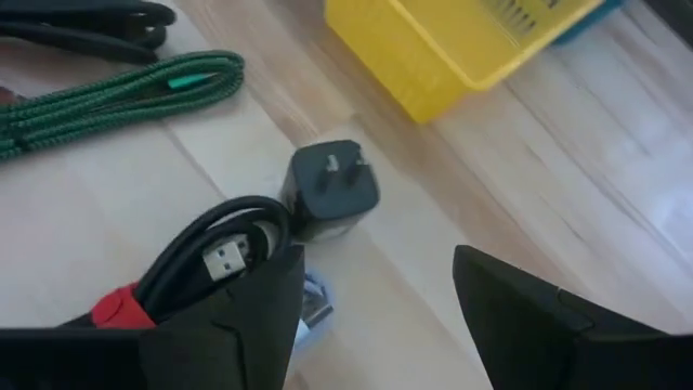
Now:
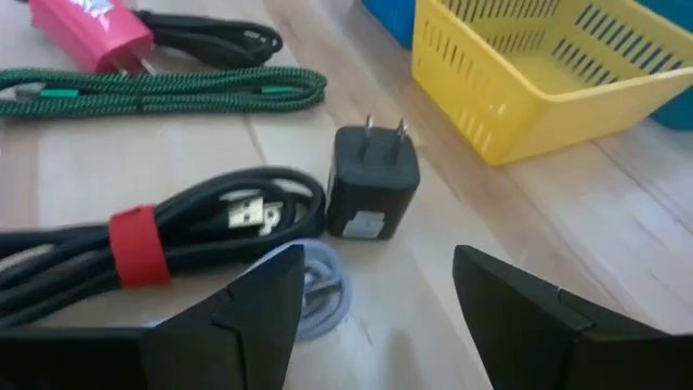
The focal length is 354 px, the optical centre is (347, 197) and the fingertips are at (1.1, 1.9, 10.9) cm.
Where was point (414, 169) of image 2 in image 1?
[372, 186]
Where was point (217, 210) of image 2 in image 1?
[194, 268]
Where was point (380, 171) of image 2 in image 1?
[346, 199]
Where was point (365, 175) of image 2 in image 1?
[333, 207]
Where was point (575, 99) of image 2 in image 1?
[499, 79]
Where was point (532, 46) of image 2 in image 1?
out of view
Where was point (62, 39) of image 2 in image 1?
out of view
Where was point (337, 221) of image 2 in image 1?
[306, 235]
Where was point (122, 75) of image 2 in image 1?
out of view
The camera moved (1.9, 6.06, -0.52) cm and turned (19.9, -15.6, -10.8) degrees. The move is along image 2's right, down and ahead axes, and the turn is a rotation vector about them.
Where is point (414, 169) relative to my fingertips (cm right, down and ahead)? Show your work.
Same point in image 1: (372, 186)
Lens distortion: small
Corrected for the turn = (372, 186) rotated by (-19.9, 15.6, 10.8) degrees = (467, 332)
Disparity in y = 332 − 169 = 163 px
Pixels from centre = 332 − 197 = 135 px
Depth = (focal length × move down − pixels from centre × move ahead) ÷ disparity = (354 × 6.06 − 135 × (-0.52)) ÷ 163 = (2145.24 − (-70.2)) ÷ 163 = 2215.44 ÷ 163 = 13.6 cm
Right of the camera = (x − centre x) × depth ÷ focal length = (414 − 347) × 13.6 ÷ 354 = 2.6 cm
Down from the camera = (y − centre y) × depth ÷ focal length = (169 − 197) × 13.6 ÷ 354 = -1.1 cm
Offset = (right, down, depth) − fingertips = (2.6, -1.1, 13.6) − (1.1, 1.9, 10.9) = (1.5, -3.0, 2.7) cm
Would closing now pinch that exact spot? no
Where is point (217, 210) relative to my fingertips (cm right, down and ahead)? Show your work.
Same point in image 1: (194, 268)
Lens distortion: small
Corrected for the turn = (194, 268) rotated by (-19.9, 15.6, 10.8) degrees = (265, 375)
Disparity in y = 375 − 210 = 165 px
Pixels from centre = 375 − 197 = 178 px
Depth = (focal length × move down − pixels from centre × move ahead) ÷ disparity = (354 × 6.06 − 178 × (-0.52)) ÷ 165 = (2145.24 − (-92.56)) ÷ 165 = 2237.8 ÷ 165 = 13.6 cm
Right of the camera = (x − centre x) × depth ÷ focal length = (217 − 347) × 13.6 ÷ 354 = -5.0 cm
Down from the camera = (y − centre y) × depth ÷ focal length = (210 − 197) × 13.6 ÷ 354 = 0.5 cm
Offset = (right, down, depth) − fingertips = (-5.0, 0.5, 13.6) − (1.1, 1.9, 10.9) = (-6.1, -1.4, 2.7) cm
Would closing now pinch that exact spot? no
